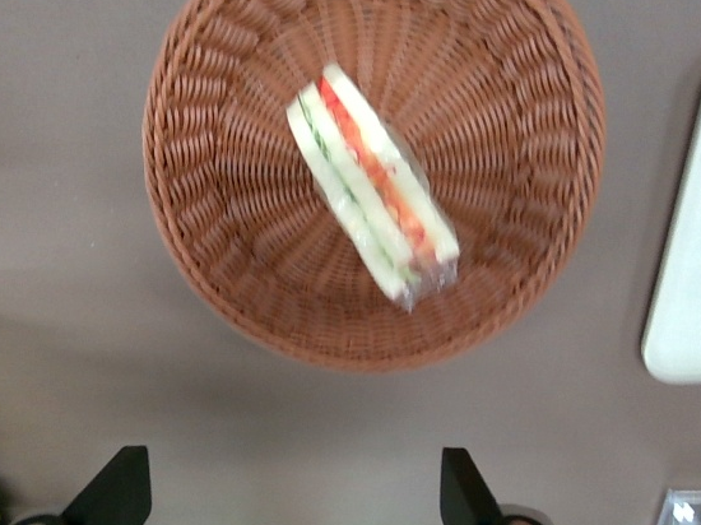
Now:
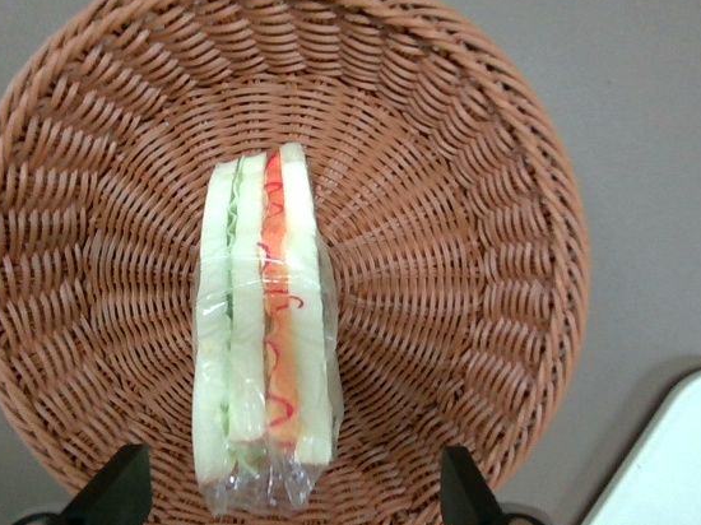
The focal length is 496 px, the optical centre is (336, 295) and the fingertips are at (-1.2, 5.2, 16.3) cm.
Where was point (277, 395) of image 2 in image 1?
[410, 230]
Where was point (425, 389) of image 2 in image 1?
[504, 187]
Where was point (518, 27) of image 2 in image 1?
out of view
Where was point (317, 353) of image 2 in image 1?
[421, 195]
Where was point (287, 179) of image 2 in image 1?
[340, 93]
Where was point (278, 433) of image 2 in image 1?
[421, 251]
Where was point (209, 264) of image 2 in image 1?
[323, 177]
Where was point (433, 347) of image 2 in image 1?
[496, 154]
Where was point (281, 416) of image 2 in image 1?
[418, 241]
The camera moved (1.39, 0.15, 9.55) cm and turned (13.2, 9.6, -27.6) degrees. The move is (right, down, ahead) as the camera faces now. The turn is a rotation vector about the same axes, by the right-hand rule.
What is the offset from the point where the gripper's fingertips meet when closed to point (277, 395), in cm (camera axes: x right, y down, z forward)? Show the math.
Match in image 1: (410, 230)
Lens distortion: small
Corrected for the turn = (410, 230) rotated by (-13.2, -9.6, 27.6) degrees = (324, 362)
Shift in x = 324 - 277 = 47 px
Pixels from centre = 324 - 336 = -12 px
Depth = (focal length * move right - pixels from centre * move ahead) / shift = (496 * 1.39 - (-12) * 9.55) / 47 = (689.44 - (-114.6)) / 47 = 804.04 / 47 = 17.1 cm
Right of the camera = (x - centre x) * depth / focal length = (277 - 336) * 17.1 / 496 = -2.0 cm
Down from the camera = (y - centre y) * depth / focal length = (395 - 295) * 17.1 / 496 = 3.4 cm
From the fingertips = (right, down, depth) - fingertips = (-2.0, 3.4, 17.1) - (-1.2, 5.2, 16.3) = (-0.8, -1.8, 0.8) cm
Between the fingers? maybe
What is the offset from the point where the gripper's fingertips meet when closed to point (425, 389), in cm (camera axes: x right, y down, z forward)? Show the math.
Match in image 1: (504, 187)
Lens distortion: small
Corrected for the turn = (504, 187) rotated by (-13.2, -9.6, 27.6) degrees = (420, 367)
Shift in y = 367 - 389 = -22 px
Pixels from centre = 367 - 295 = 72 px
Depth = (focal length * move down - pixels from centre * move ahead) / shift = (496 * 0.15 - 72 * 9.55) / (-22) = (74.4 - 687.6) / (-22) = -613.2 / (-22) = 27.9 cm
Right of the camera = (x - centre x) * depth / focal length = (425 - 336) * 27.9 / 496 = 5.0 cm
Down from the camera = (y - centre y) * depth / focal length = (389 - 295) * 27.9 / 496 = 5.3 cm
From the fingertips = (right, down, depth) - fingertips = (5.0, 5.3, 27.9) - (-1.2, 5.2, 16.3) = (6.2, 0.1, 11.6) cm
Between the fingers? no
